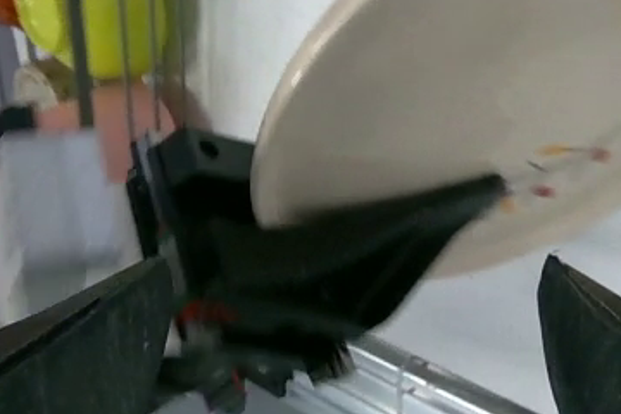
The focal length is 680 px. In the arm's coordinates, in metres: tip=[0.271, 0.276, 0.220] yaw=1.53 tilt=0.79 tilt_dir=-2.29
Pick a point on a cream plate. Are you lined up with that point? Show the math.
Cream plate: pixel (575, 25)
Where the gripper would land, going straight down: (605, 120)
Error right in the picture ≈ 0.001 m
Error up in the picture ≈ 0.041 m
Picture right, in the arm's axes = (cos(yaw), sin(yaw)) = (cos(1.53), sin(1.53)) = (0.041, 0.999)
Picture up, in the arm's axes = (-sin(yaw), cos(yaw)) = (-0.999, 0.041)
Move = error right * picture right + error up * picture up = 0.001 * (0.041, 0.999) + 0.041 * (-0.999, 0.041) = (-0.041, 0.003) m
New position = tip + move = (0.271, 0.276) + (-0.041, 0.003) = (0.230, 0.279) m
Distance to move = sqrt((-0.041)^2 + 0.003^2) = 0.041 m
Lined up (within 0.02 m)? 0.041 >= 0.02, so no
